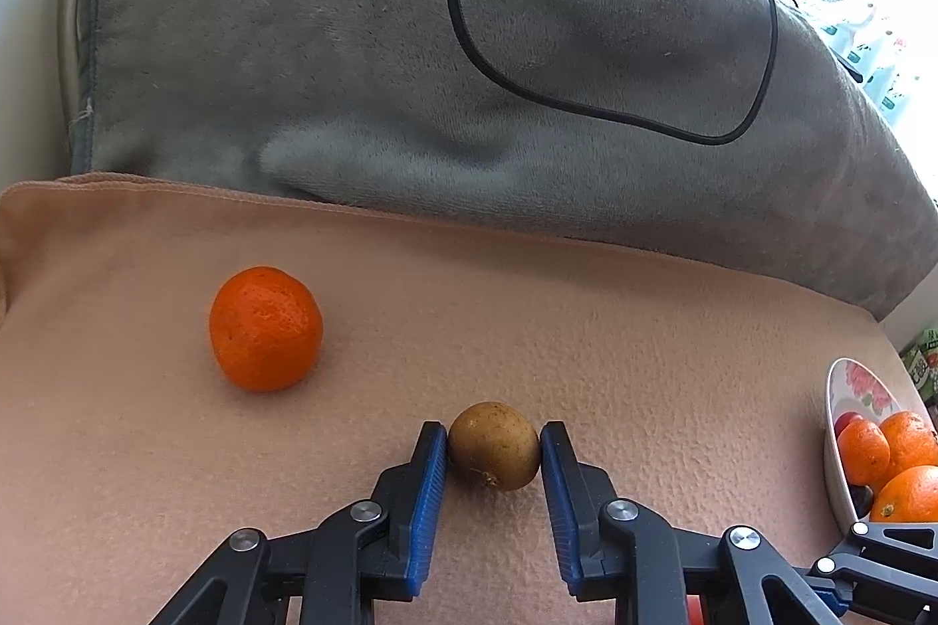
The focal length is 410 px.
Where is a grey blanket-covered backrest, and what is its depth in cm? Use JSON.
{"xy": [267, 38], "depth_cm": 11.9}
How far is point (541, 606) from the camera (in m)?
0.105
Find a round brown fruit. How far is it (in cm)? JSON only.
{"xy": [492, 440], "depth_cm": 11.5}
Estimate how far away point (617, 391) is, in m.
0.171
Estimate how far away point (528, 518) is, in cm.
12.5
